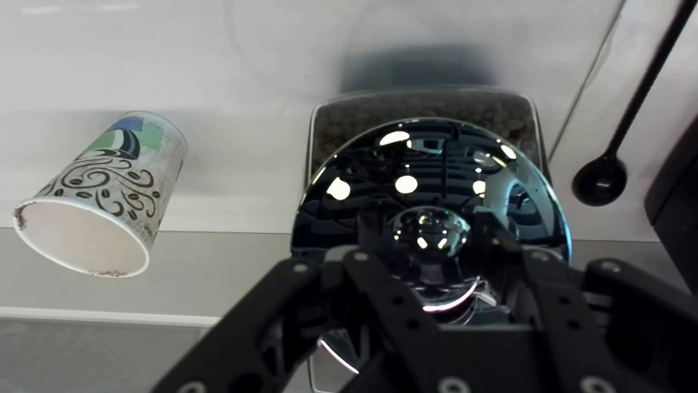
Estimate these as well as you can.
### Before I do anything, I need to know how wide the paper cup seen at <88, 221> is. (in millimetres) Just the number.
80

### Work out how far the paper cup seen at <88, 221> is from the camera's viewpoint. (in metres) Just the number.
0.300

